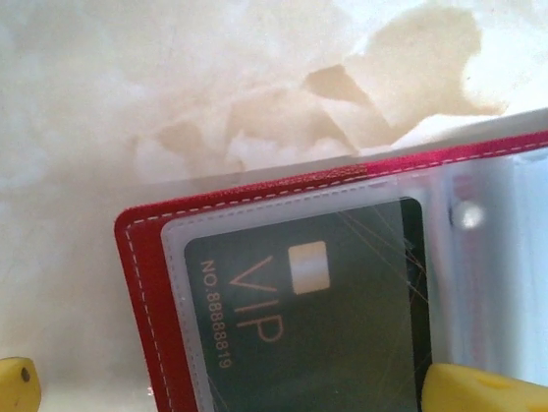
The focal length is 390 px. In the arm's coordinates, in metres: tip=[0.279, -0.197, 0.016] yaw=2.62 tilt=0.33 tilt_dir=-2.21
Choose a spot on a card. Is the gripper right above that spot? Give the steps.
Card: pixel (332, 344)
Going straight down, the gripper lands at: (230, 380)
Offset right in the picture ~ 0.023 m
Offset up in the picture ~ 0.012 m
Picture right, in the arm's axes = (cos(yaw), sin(yaw)) = (cos(2.62), sin(2.62)) = (-0.867, 0.498)
Picture up, in the arm's axes = (-sin(yaw), cos(yaw)) = (-0.498, -0.867)
Move = offset right * picture right + offset up * picture up = 0.023 * (-0.867, 0.498) + 0.012 * (-0.498, -0.867) = (-0.026, 0.001) m
New position = tip + move = (0.279, -0.197) + (-0.026, 0.001) = (0.253, -0.196) m
Distance to move = sqrt((-0.026)**2 + 0.001**2) = 0.026 m
Lined up (within 0.02 m)? 0.026 >= 0.02, so no
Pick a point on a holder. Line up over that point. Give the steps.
Holder: pixel (143, 315)
Going straight down, the gripper lands at: (230, 380)
Offset right in the picture ~ -0.020 m
Offset up in the picture ~ 0.019 m
Picture right, in the arm's axes = (cos(yaw), sin(yaw)) = (cos(2.62), sin(2.62)) = (-0.867, 0.498)
Picture up, in the arm's axes = (-sin(yaw), cos(yaw)) = (-0.498, -0.867)
Move = offset right * picture right + offset up * picture up = -0.020 * (-0.867, 0.498) + 0.019 * (-0.498, -0.867) = (0.008, -0.026) m
New position = tip + move = (0.279, -0.197) + (0.008, -0.026) = (0.287, -0.223) m
Distance to move = sqrt(0.008**2 + (-0.026)**2) = 0.027 m
Lined up before moving (within 0.02 m)? 0.027 >= 0.02, so no
